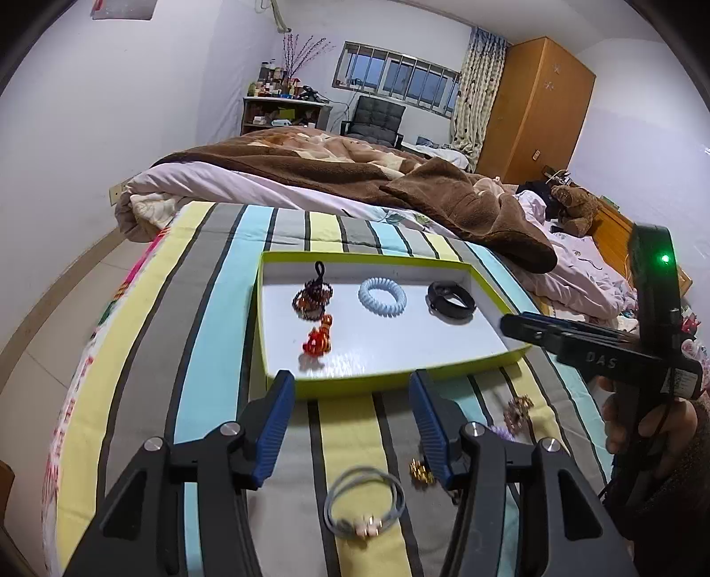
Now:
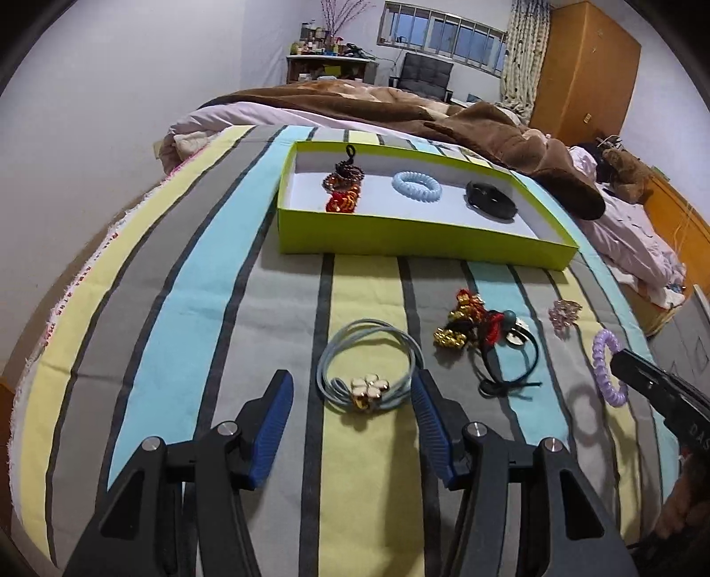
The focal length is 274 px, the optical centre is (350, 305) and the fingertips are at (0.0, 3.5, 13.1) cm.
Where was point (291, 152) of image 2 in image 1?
[259, 265]
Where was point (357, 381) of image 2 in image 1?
[358, 521]
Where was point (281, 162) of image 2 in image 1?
[249, 273]
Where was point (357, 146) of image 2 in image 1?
[325, 259]
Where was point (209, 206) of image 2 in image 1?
[184, 335]
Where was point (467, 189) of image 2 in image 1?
[430, 292]
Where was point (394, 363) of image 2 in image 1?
[381, 498]
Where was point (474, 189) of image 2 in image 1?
[437, 293]
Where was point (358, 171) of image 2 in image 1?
[327, 289]
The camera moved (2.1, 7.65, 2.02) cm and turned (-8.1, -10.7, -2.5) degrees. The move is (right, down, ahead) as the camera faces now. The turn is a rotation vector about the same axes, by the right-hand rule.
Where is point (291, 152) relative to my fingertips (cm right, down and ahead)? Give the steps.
Same point in image 1: (259, 265)
Lens distortion: too large to triangulate
Depth ≈ 22.6 cm
Right of the camera ≈ -5.6 cm
Down from the camera ≈ -14.5 cm
Offset = (right, down, depth) - fingertips = (-5.6, -14.5, 22.6) - (0.0, 3.5, 13.1) = (-5.6, -18.0, 9.5) cm
Is that point where the fingertips would close? no
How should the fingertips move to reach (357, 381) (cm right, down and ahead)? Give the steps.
Same point in image 1: (358, 521)
Lens distortion: too large to triangulate
Depth ≈ 11.9 cm
Right of the camera = (x - centre x) × depth / focal length = (357 - 350) × 11.9 / 274 = 0.3 cm
Down from the camera = (y - centre y) × depth / focal length = (381 - 305) × 11.9 / 274 = 3.3 cm
Offset = (right, down, depth) - fingertips = (0.3, 3.3, 11.9) - (0.0, 3.5, 13.1) = (0.3, -0.2, -1.2) cm
Is that point where the fingertips would close? yes
